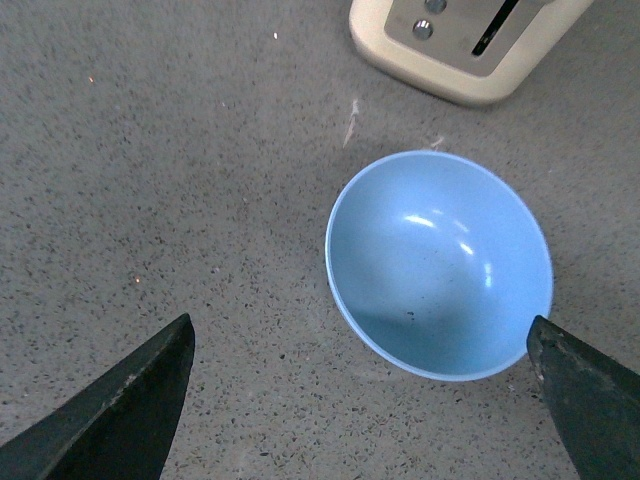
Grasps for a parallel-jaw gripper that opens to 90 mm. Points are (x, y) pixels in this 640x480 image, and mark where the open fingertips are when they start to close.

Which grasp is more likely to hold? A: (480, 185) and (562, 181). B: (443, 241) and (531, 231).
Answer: B

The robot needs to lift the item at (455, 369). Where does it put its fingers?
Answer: [[304, 259], [375, 258]]

